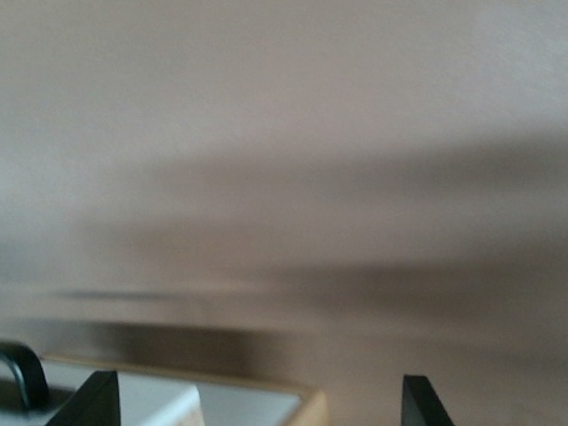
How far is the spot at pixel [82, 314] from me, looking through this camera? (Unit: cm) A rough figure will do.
roughly 49 centimetres
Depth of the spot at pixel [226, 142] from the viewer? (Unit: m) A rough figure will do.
roughly 0.36 metres
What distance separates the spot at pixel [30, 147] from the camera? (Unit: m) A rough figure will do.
roughly 0.48 metres
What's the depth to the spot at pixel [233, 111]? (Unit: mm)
roughly 355 millimetres
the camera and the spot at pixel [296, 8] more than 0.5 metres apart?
no
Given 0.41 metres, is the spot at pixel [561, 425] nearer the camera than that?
yes
